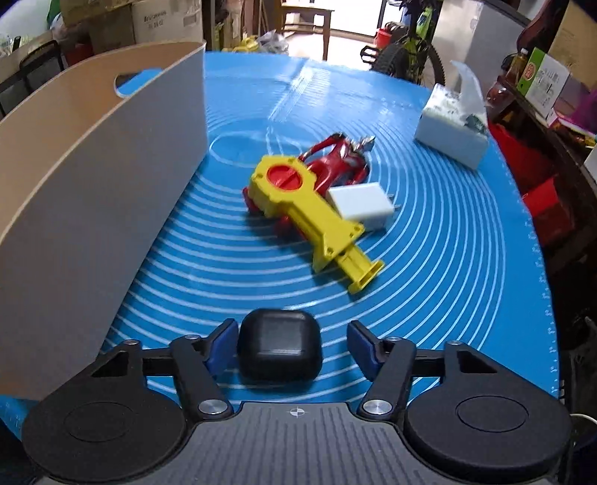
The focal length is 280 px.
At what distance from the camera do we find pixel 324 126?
297mm

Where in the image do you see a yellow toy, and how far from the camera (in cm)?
[306, 209], 18.3 cm

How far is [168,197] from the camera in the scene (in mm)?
192

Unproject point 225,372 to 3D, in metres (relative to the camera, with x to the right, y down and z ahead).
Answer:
(-0.044, 0.066, 0.154)

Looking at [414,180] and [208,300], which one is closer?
[208,300]

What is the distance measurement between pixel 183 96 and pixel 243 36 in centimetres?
161.5

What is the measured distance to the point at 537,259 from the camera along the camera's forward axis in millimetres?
224

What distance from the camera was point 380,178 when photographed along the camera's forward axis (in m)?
0.255

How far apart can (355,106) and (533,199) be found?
2.138 feet

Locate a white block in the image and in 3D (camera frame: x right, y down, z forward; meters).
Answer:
(360, 207), at (0.045, -0.041, 0.200)

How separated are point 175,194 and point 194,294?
0.084 m

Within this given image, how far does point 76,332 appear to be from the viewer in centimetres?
11.6

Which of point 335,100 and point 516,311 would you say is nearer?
point 516,311

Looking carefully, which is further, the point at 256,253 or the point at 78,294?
the point at 256,253

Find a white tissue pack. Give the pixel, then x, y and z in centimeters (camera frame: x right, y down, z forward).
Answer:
[453,131], at (17.9, -15.3, 26.1)

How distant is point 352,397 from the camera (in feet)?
0.498

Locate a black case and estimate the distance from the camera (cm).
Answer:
[280, 347], 14.2 cm

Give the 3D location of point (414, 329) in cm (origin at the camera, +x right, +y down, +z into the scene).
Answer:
(7.9, 4.7, 17.7)

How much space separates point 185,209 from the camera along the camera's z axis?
0.216 meters

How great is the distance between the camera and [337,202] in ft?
0.660

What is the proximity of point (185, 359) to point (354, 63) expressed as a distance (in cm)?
216.9
